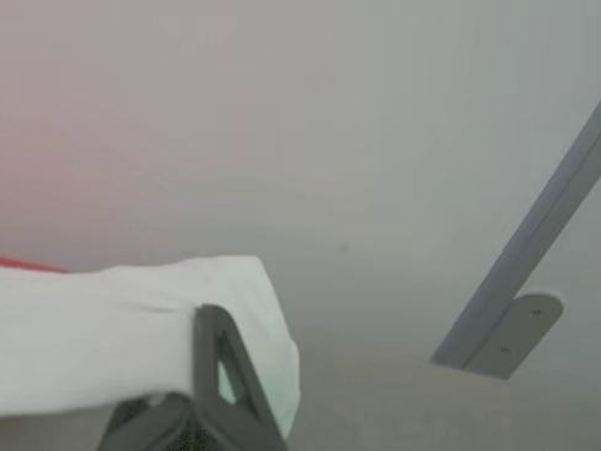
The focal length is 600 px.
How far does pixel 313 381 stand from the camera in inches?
11.28

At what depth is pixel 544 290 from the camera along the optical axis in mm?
522

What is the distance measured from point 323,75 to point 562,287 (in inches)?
11.29

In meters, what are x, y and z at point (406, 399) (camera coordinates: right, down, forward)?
(0.047, 0.080, 0.294)

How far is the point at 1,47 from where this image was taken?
330mm

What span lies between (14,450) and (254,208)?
23.2 centimetres

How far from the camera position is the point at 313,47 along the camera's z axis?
1.126 ft

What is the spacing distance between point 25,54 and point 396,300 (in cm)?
31.4

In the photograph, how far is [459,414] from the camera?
0.297 meters

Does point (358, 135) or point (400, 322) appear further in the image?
point (400, 322)

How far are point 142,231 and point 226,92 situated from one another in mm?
127

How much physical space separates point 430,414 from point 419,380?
0.061 feet

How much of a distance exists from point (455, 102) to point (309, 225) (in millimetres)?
121

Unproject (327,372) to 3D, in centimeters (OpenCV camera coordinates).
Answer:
(1.2, 6.9, 29.2)

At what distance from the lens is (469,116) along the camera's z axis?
1.241ft

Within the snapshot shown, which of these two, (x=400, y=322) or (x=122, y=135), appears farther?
(x=400, y=322)

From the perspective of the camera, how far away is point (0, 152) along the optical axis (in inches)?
14.81

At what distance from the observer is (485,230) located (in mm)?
437

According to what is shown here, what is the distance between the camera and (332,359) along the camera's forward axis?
0.982 ft

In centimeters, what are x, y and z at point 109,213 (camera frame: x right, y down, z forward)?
(-13.5, -0.9, 41.3)

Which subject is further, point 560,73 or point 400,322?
point 400,322
